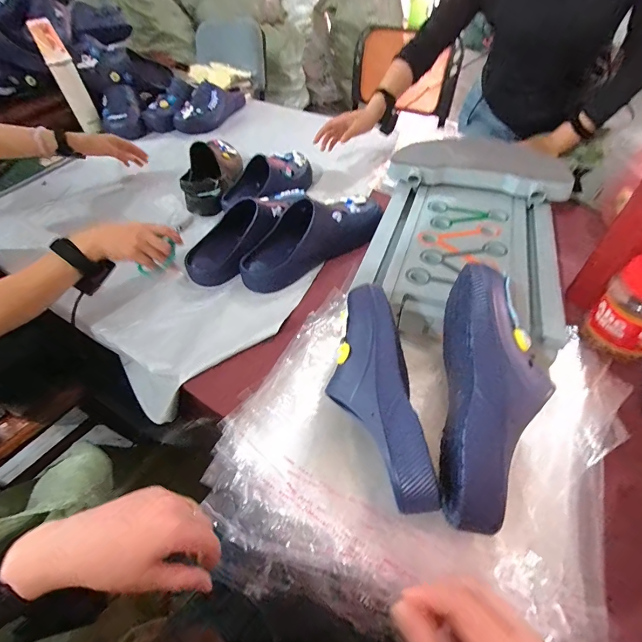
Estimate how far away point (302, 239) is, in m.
0.630
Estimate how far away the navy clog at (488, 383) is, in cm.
37.4
